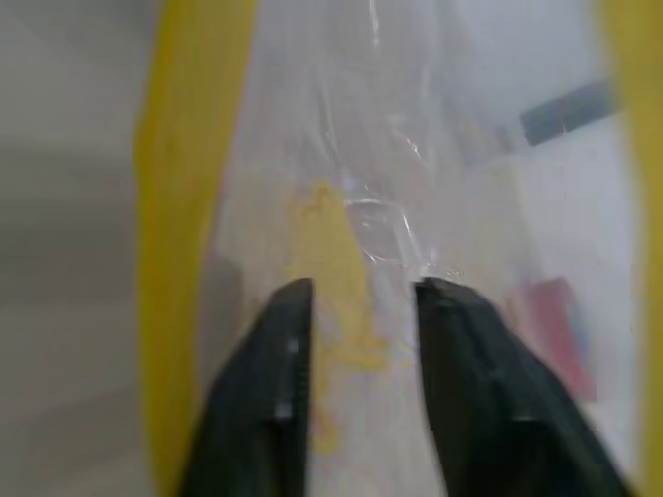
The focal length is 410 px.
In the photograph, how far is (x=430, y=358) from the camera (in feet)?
0.26

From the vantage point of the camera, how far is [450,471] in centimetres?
7.4

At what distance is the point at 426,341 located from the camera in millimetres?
83

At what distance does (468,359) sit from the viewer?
2.67 inches
